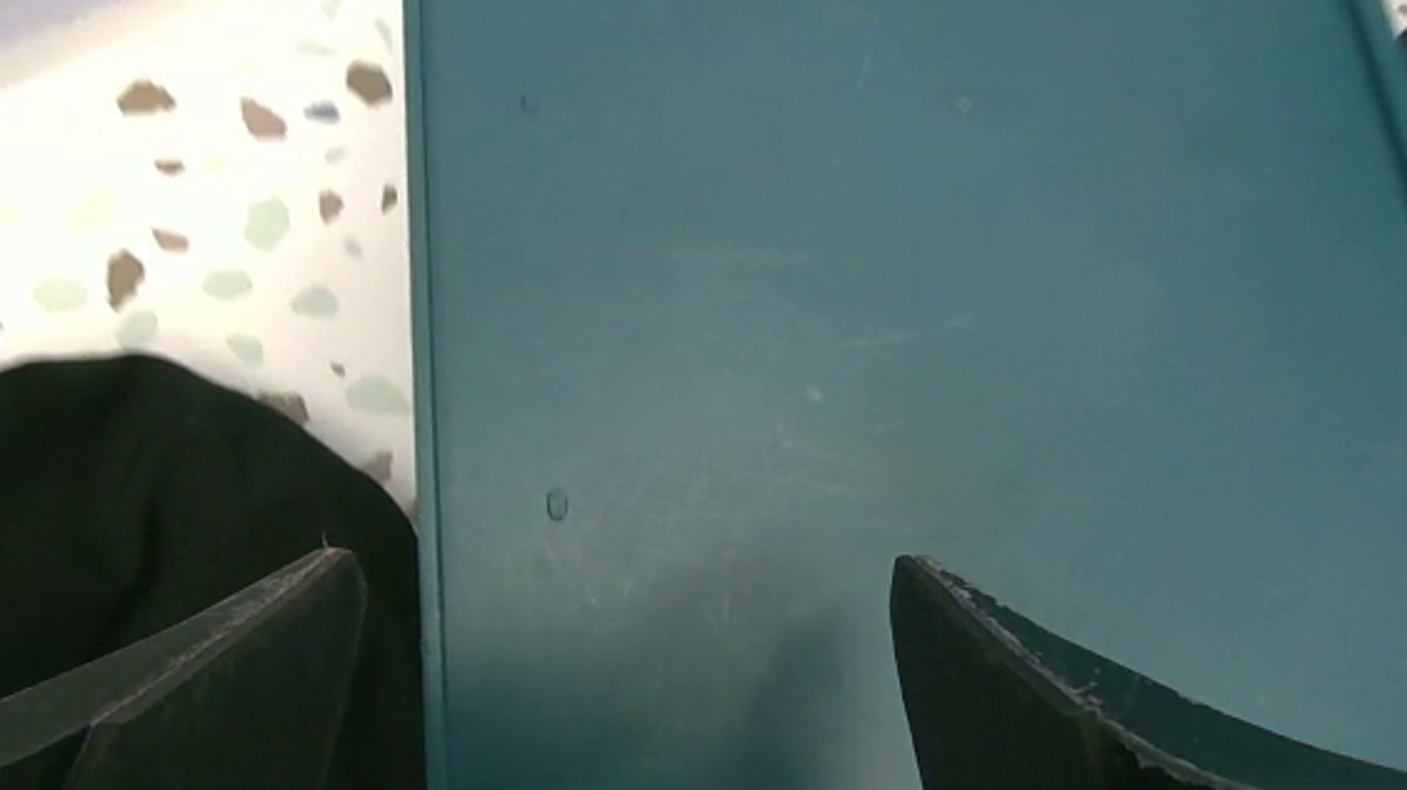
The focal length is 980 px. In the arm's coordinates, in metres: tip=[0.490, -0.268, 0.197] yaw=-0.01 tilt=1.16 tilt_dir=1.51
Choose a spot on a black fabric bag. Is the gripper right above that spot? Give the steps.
Black fabric bag: pixel (58, 511)
Going straight down, the gripper lands at: (613, 590)
Error right in the picture ~ -0.144 m
Error up in the picture ~ 0.034 m
Picture right, in the arm's axes = (cos(yaw), sin(yaw)) = (cos(-0.01), sin(-0.01)) = (1.000, -0.010)
Picture up, in the arm's axes = (-sin(yaw), cos(yaw)) = (0.010, 1.000)
Move = error right * picture right + error up * picture up = -0.144 * (1.000, -0.010) + 0.034 * (0.010, 1.000) = (-0.144, 0.035) m
Target = tip + move = (0.490, -0.268) + (-0.144, 0.035) = (0.346, -0.233) m
Length of the move = sqrt((-0.144)**2 + 0.035**2) = 0.148 m
Lined up (within 0.02 m)? 0.148 >= 0.02, so no
